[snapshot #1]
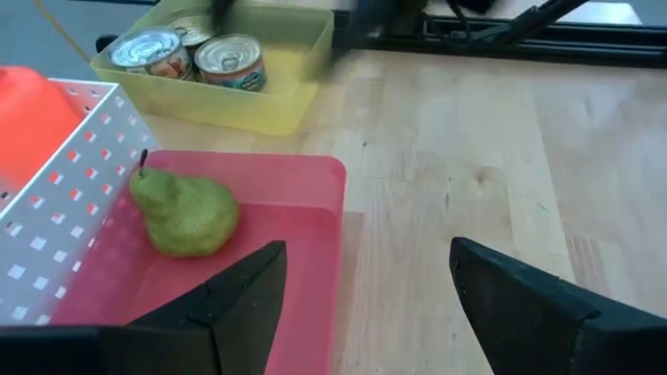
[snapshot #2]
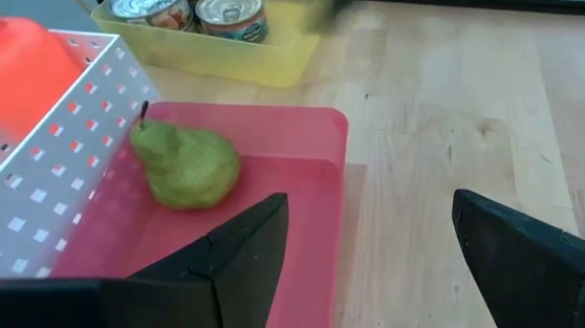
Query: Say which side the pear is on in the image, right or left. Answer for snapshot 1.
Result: left
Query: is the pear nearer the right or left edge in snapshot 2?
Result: left
